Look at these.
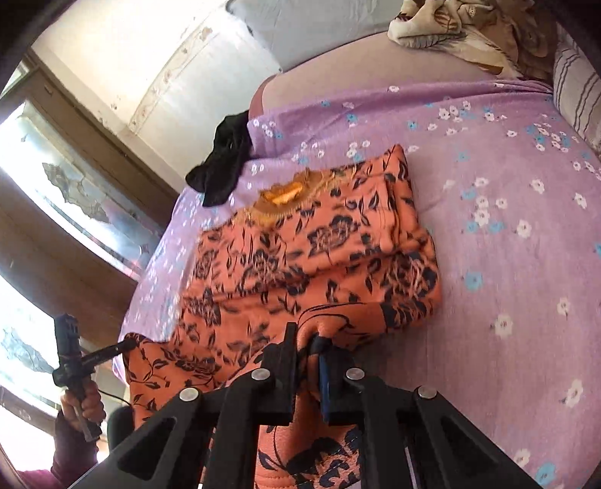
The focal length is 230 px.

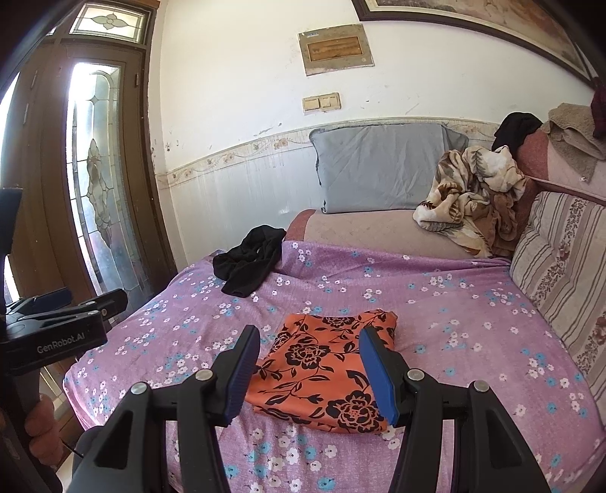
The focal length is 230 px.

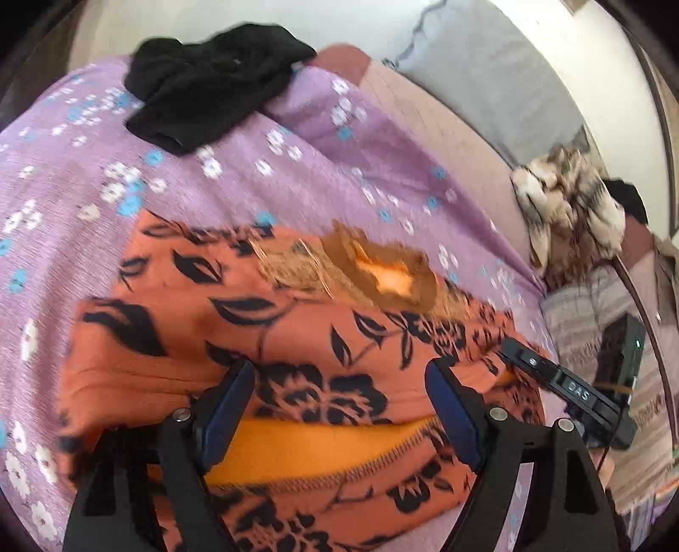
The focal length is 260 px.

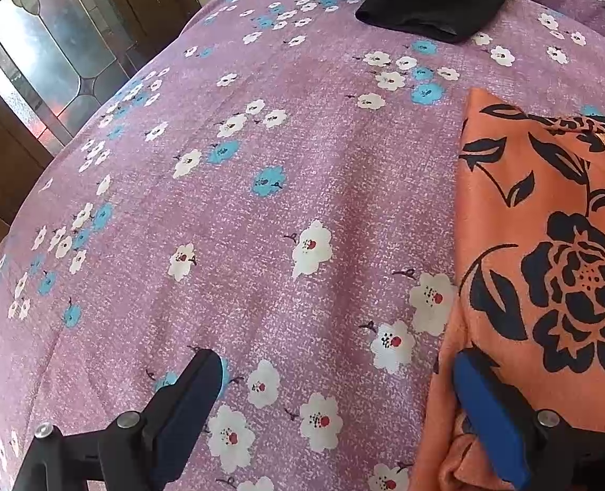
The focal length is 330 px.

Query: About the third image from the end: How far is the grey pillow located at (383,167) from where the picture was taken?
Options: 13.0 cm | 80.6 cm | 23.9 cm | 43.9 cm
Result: 80.6 cm
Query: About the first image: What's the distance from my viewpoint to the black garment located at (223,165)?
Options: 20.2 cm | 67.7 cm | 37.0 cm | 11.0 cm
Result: 67.7 cm
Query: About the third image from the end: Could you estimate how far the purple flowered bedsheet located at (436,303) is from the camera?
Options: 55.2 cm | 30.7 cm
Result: 55.2 cm
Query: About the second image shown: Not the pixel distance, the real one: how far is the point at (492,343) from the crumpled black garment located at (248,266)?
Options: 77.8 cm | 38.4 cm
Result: 77.8 cm
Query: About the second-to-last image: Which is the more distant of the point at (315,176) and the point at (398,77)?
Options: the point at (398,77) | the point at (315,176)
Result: the point at (398,77)
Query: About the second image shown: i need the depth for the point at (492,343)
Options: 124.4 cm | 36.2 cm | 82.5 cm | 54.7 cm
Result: 36.2 cm
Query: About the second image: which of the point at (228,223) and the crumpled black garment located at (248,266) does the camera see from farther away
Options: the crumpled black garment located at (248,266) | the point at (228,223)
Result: the point at (228,223)
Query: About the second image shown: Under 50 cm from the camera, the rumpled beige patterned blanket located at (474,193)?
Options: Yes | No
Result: No
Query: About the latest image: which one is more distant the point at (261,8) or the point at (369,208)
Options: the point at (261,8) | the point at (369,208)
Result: the point at (261,8)
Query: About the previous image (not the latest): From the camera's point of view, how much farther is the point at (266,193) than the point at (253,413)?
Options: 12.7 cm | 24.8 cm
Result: 12.7 cm
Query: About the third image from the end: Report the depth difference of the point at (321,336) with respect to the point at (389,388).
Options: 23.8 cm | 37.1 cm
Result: 37.1 cm
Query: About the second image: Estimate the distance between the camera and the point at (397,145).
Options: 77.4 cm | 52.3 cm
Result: 77.4 cm
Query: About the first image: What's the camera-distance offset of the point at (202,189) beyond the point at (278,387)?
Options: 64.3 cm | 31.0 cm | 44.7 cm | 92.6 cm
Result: 64.3 cm
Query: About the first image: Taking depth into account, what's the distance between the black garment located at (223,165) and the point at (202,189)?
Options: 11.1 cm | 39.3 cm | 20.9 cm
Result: 11.1 cm
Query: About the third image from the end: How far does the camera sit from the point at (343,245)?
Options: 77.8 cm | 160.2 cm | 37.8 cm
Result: 77.8 cm
